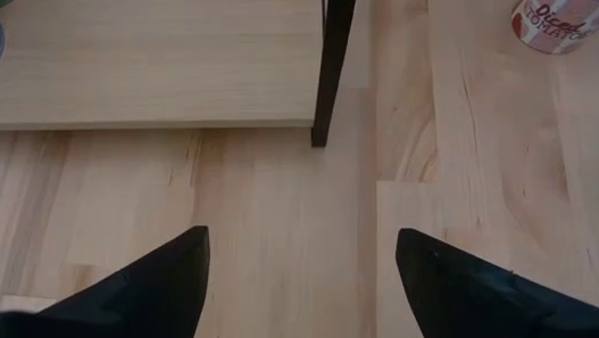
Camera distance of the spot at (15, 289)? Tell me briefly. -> It's about 0.254 m away.
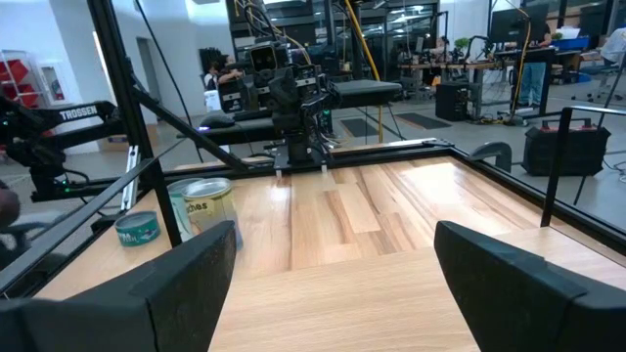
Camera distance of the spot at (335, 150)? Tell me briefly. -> It's about 0.857 m away.
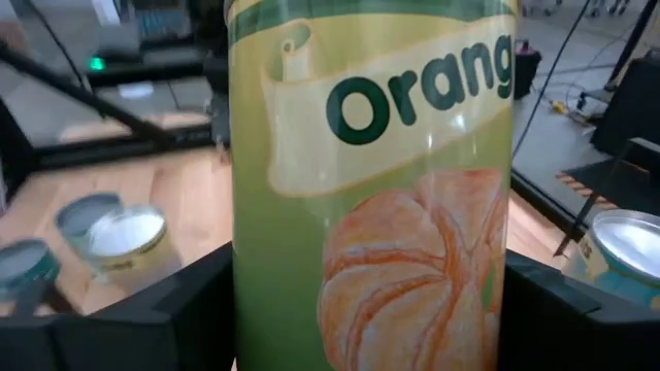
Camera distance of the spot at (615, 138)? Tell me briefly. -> It's about 2.115 m away.
